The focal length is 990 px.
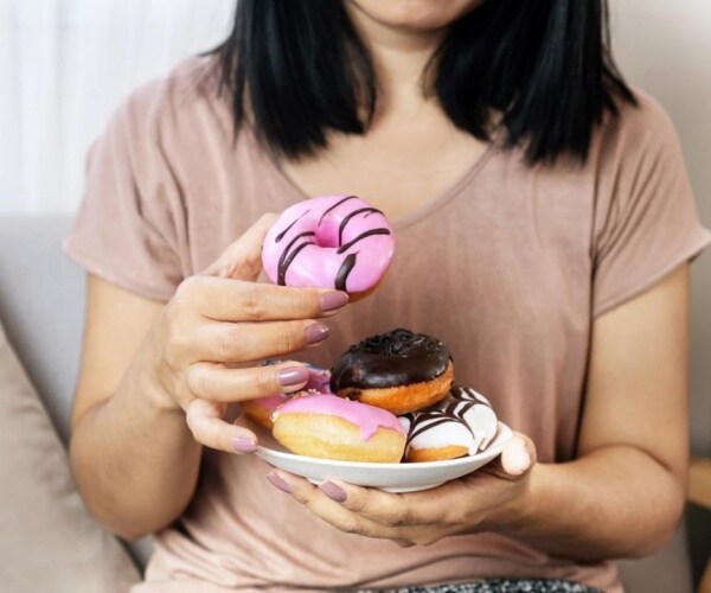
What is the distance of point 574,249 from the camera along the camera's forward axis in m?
1.08

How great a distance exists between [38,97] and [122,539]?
0.63m

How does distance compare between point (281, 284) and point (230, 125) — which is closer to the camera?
point (281, 284)

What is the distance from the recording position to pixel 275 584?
1.02 meters

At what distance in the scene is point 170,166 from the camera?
1.06 metres

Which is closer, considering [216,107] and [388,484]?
[388,484]

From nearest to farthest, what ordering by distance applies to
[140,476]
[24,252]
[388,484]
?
[388,484] → [140,476] → [24,252]

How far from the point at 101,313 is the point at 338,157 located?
0.31 m

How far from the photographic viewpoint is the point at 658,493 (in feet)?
3.51

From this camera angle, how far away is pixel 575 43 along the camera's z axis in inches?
43.1

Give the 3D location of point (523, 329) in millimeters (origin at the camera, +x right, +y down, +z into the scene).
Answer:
(182, 35, 1072)

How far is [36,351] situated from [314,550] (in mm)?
478

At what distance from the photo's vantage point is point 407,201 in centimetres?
107

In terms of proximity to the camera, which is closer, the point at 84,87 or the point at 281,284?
the point at 281,284

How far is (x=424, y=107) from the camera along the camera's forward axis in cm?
112

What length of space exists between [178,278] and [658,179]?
0.55 meters

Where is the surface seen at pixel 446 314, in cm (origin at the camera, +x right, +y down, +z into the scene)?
(10, 2, 106)

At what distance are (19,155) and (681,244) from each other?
3.03ft

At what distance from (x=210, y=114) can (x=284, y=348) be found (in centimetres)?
48

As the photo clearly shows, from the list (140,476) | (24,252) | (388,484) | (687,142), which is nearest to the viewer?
(388,484)

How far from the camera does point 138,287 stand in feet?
3.40

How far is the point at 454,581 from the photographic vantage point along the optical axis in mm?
1045

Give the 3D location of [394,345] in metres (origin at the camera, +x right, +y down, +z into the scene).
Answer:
(0.03, 0.04, 0.77)
